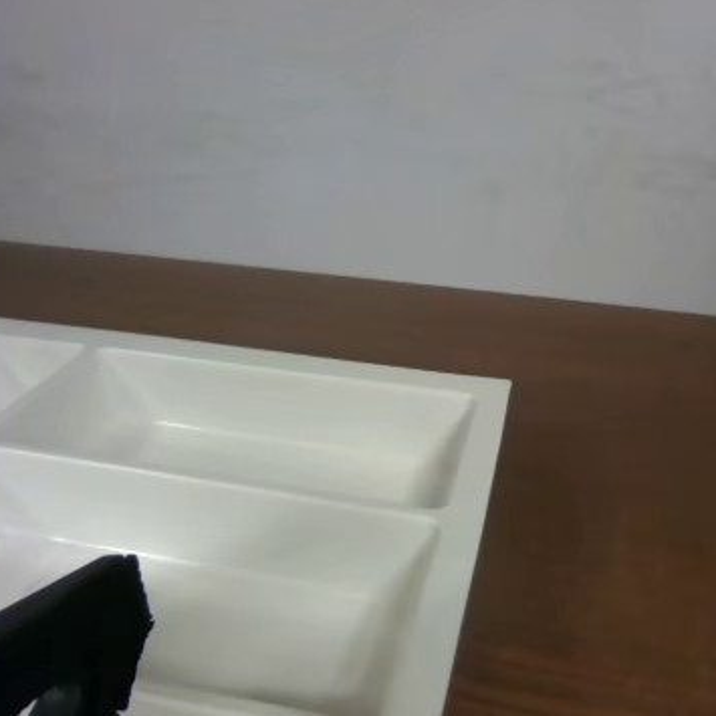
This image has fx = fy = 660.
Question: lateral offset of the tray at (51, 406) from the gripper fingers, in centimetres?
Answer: 23.0 cm left

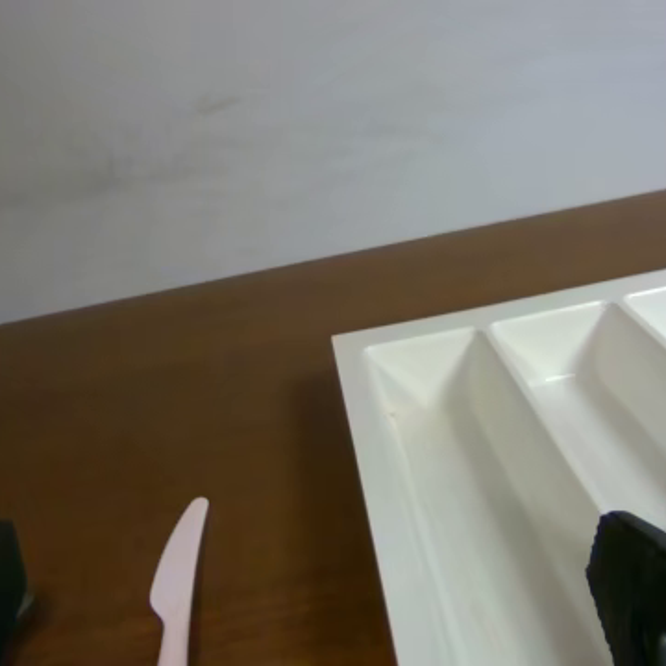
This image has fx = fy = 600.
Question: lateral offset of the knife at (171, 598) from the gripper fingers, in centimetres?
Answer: 6.9 cm left

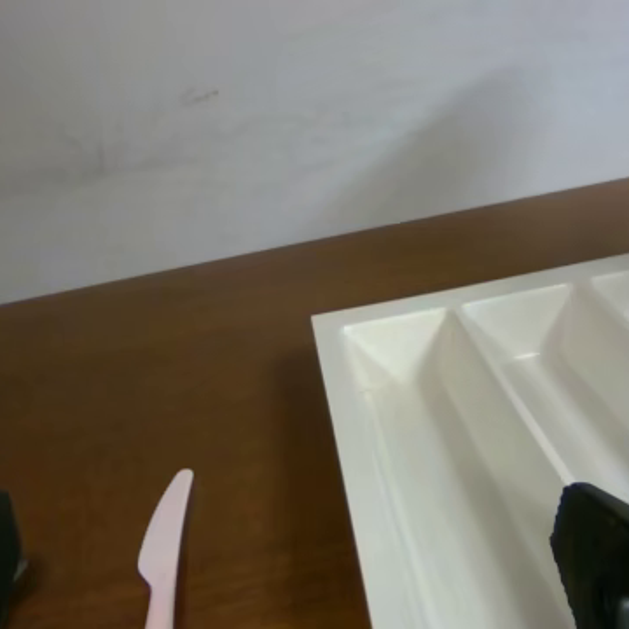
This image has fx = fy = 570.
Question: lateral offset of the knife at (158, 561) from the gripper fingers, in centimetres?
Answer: 6.9 cm left

